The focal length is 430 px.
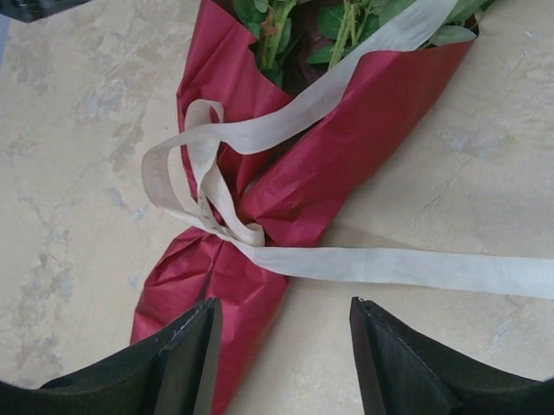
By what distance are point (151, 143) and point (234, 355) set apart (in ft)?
0.798

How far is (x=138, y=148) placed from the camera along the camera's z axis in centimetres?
45.1

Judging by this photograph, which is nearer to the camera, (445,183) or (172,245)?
(445,183)

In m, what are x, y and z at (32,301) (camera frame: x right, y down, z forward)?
(-0.295, 0.113, 0.518)

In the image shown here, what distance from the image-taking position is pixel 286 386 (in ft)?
1.117

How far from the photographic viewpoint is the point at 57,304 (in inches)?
19.49

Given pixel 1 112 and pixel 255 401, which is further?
pixel 1 112

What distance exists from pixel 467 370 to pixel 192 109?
0.963 ft

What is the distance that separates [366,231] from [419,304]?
6.4 centimetres

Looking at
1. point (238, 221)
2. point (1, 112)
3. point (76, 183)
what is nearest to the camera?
point (238, 221)

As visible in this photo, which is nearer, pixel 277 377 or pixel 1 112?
pixel 277 377

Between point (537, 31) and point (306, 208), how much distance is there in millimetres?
194

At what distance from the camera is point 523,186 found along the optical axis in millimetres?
270

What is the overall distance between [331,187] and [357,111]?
5.3 cm

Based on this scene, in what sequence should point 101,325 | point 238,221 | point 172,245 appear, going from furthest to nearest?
1. point 101,325
2. point 172,245
3. point 238,221

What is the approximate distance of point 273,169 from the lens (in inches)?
10.99

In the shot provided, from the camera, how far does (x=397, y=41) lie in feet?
0.903

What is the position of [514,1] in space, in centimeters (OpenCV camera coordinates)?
(16.3, -14.1, 28.3)

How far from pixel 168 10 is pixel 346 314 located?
1.173ft

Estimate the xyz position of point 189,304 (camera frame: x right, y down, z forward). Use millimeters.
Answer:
(-68, 75, 330)

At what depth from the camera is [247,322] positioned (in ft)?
0.972

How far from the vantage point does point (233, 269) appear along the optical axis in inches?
12.30

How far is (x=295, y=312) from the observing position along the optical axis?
1.126 feet
